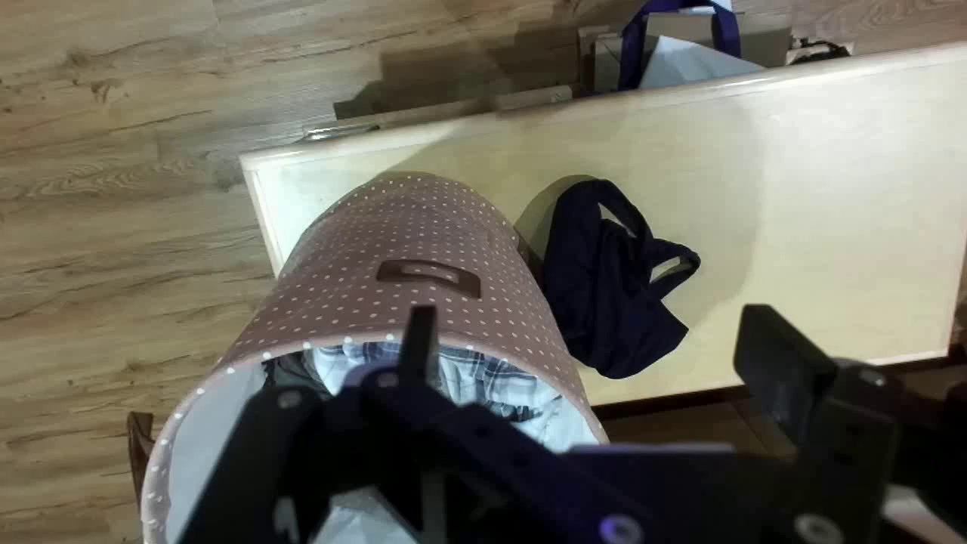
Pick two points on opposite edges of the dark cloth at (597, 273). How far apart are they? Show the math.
Physical size ≈ 25.2 cm
Edge pixels: (549, 233), (679, 342)
Apparent size = √((679 - 549)² + (342 - 233)²) = 170 px
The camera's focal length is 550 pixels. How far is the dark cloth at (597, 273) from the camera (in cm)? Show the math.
Depth = focal length · physical size / apparent size = 550 · 25.2 / 170 = 81.5 cm
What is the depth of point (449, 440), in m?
0.090
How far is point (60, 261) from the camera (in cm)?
129.7
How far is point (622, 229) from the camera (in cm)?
79.2
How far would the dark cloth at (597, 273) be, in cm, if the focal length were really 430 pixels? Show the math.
Depth = focal length · physical size / apparent size = 430 · 25.2 / 170 = 63.7 cm
